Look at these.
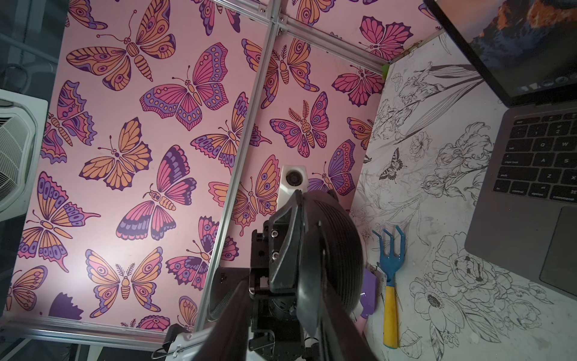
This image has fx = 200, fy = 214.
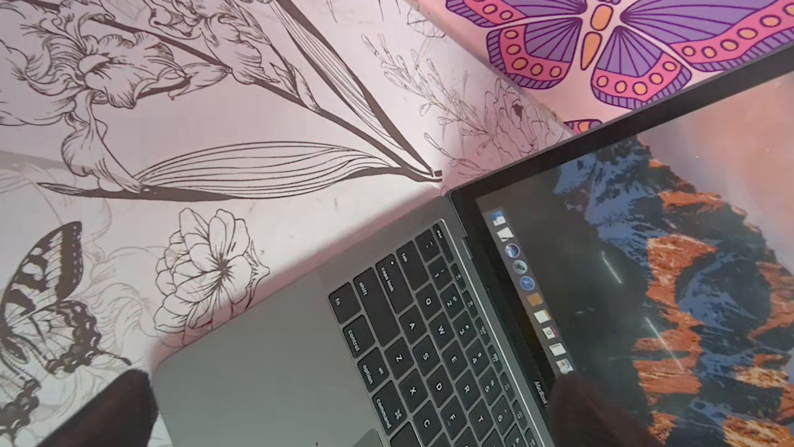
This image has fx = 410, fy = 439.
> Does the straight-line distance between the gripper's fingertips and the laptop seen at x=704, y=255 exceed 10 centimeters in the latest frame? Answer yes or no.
Yes
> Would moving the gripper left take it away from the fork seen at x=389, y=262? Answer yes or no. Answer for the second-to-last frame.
Yes
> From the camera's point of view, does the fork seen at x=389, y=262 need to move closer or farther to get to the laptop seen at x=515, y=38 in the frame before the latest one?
Closer
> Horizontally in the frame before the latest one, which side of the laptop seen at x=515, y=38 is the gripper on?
Left
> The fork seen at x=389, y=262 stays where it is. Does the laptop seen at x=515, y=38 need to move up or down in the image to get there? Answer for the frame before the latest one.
Down
